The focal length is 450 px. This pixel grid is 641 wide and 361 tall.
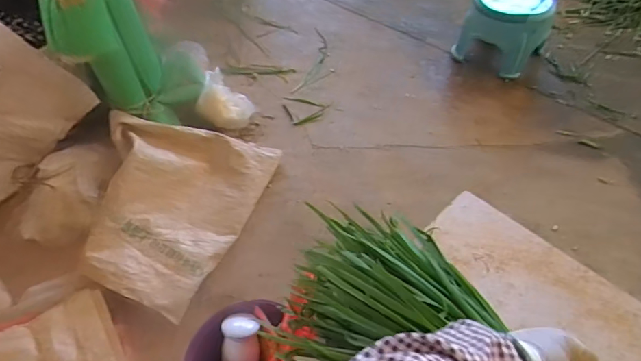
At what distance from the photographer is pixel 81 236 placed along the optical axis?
107.1 cm

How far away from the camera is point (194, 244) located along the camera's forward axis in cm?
101.2

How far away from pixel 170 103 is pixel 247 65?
34.3cm

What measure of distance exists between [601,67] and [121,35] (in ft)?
4.27

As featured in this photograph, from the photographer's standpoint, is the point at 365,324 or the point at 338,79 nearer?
the point at 365,324

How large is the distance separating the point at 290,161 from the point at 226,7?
0.80 metres

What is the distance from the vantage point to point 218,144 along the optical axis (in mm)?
1140

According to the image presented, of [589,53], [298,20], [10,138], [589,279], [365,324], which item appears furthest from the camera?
[298,20]

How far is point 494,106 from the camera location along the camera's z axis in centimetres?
130.2

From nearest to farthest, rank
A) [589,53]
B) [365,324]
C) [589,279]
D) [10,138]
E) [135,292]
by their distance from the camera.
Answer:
[365,324] < [589,279] < [135,292] < [10,138] < [589,53]

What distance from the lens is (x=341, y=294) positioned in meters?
0.57

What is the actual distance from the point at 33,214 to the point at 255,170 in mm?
531

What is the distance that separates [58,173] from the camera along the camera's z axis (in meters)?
1.11

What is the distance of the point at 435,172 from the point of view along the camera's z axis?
1.13m

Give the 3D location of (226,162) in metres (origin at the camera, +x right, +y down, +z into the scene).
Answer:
(-0.236, -0.044, 1.136)

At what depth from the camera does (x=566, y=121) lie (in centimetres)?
121.5

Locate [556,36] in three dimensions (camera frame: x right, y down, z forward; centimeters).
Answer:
(75.1, -45.7, 143.6)

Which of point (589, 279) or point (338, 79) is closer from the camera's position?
point (589, 279)

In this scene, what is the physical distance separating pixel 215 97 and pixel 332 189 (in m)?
0.39

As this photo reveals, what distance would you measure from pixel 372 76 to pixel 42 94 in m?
0.90

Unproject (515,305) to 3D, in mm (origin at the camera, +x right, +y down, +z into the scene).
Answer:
(267, 172, 610)

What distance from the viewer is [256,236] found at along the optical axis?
110.4cm

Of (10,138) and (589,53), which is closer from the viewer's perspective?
(10,138)
